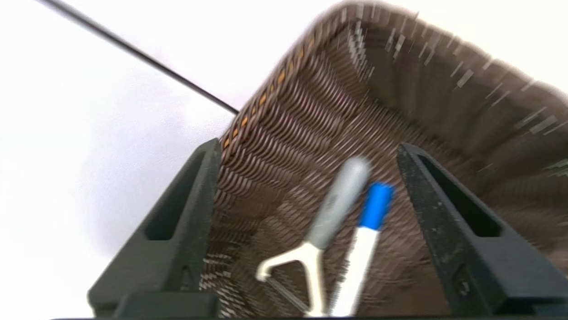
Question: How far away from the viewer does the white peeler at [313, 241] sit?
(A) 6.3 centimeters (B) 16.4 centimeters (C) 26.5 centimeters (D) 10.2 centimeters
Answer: C

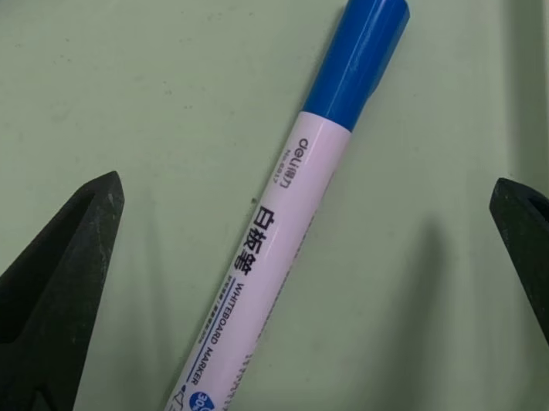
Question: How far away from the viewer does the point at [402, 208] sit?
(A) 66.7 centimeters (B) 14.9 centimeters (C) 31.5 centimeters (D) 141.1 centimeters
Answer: B

